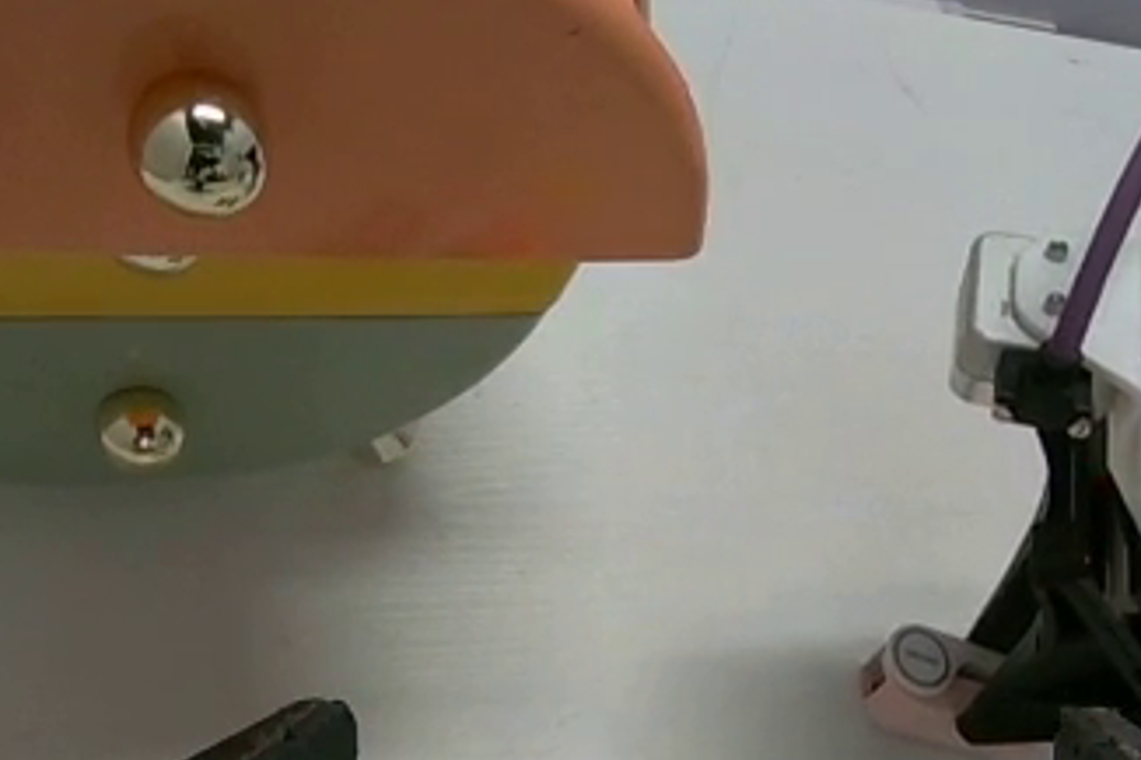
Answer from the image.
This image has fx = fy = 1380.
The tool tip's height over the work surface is 255mm.
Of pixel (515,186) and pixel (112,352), pixel (112,352) is lower.
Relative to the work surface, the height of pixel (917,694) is 24mm.
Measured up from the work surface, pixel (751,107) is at 0mm.
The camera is 382mm above the work surface.
